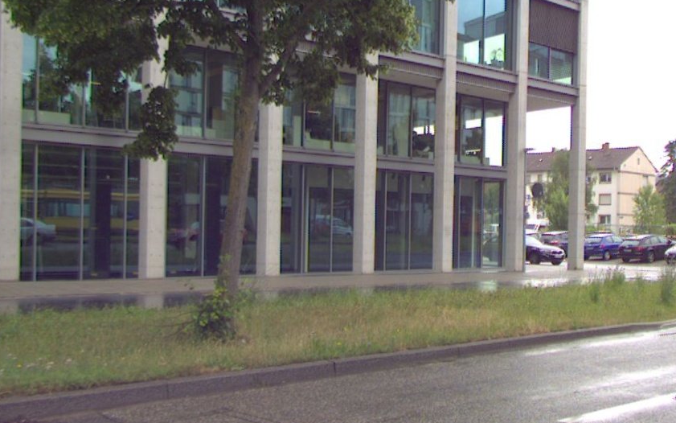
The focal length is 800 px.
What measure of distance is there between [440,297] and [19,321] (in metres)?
7.90

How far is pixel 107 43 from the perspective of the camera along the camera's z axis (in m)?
11.7

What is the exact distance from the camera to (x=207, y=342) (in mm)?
9485

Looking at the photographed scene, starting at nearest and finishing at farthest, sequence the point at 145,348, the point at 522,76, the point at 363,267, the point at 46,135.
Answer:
1. the point at 145,348
2. the point at 46,135
3. the point at 363,267
4. the point at 522,76

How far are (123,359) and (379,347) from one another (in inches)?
116

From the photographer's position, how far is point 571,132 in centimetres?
3351

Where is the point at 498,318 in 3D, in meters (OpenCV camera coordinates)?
(2.56, 1.63, 12.60)

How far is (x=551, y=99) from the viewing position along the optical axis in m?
32.8

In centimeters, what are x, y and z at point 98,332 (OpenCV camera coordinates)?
(-323, 158, 1085)

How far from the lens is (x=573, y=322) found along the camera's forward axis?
12002 mm

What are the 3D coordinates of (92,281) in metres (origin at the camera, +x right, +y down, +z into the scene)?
(-5.97, 1.65, 19.55)

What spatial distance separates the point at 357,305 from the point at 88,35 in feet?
20.9

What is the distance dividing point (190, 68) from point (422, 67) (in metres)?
17.7

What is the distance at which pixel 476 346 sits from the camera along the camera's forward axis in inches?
401

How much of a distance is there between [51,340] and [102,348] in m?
1.12

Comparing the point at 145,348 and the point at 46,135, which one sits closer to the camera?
the point at 145,348

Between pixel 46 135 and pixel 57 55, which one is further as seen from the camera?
pixel 46 135

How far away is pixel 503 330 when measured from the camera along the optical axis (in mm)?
11203

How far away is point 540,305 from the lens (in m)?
14.7

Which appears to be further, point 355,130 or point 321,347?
point 355,130

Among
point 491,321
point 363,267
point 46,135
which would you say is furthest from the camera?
point 363,267

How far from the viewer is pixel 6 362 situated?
8016 mm

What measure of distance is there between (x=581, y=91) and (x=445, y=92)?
8.23 metres
